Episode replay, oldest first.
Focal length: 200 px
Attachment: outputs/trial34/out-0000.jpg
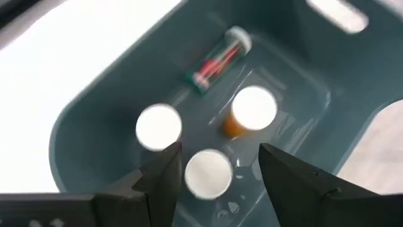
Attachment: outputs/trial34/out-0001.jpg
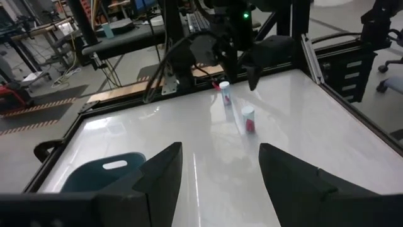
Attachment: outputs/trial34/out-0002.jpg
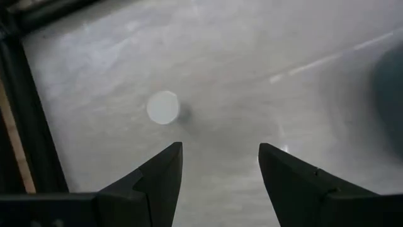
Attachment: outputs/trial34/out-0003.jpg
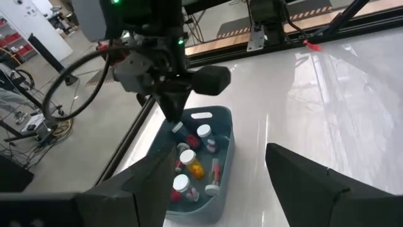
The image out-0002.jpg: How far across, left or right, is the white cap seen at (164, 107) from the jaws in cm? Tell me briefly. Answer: 4.1 cm left, roughly.
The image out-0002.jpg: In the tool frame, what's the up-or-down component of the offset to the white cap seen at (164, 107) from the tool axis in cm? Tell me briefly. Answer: Approximately 0.6 cm up.
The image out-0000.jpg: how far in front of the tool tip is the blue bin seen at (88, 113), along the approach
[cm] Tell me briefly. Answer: Looks like 0.8 cm.
